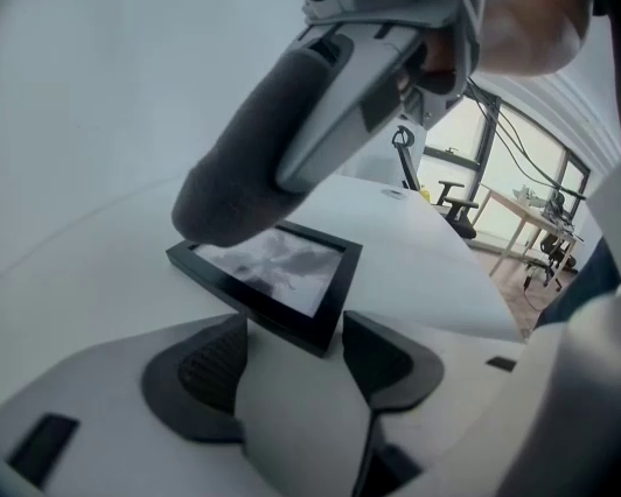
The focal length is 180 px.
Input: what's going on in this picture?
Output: a gripper with black-padded jaws is close to a black-framed picture lying on a white table, with another gripper-like device reaching in from above and an office area in the background.
Input: Please tell me the depth of point (354,383) as seen from the camera.
Output: Approximately 0.090 m.
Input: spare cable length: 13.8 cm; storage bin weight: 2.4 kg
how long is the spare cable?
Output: the spare cable is 13.8 cm long.
Input: Camera distance of the spot at pixel (236,182)?
Output: Approximately 0.094 m.
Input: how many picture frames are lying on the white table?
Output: just one
Input: What is the depth value of point (445,140)?
Output: Approximately 1.521 m.
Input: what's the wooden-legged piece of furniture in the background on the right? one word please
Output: table
